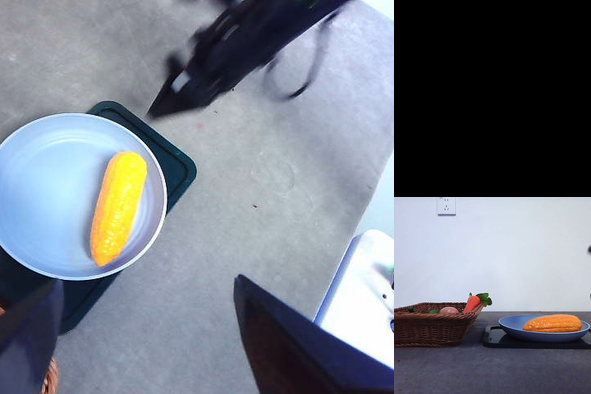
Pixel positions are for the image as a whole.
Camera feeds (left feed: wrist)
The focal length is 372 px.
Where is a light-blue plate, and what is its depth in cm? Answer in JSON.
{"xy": [38, 189], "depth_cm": 44.2}
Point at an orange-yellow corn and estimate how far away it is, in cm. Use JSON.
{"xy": [117, 206], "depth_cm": 41.4}
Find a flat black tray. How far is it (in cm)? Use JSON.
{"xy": [172, 157], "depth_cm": 49.7}
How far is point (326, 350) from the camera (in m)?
0.077
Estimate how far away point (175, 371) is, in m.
0.393
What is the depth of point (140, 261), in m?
0.434
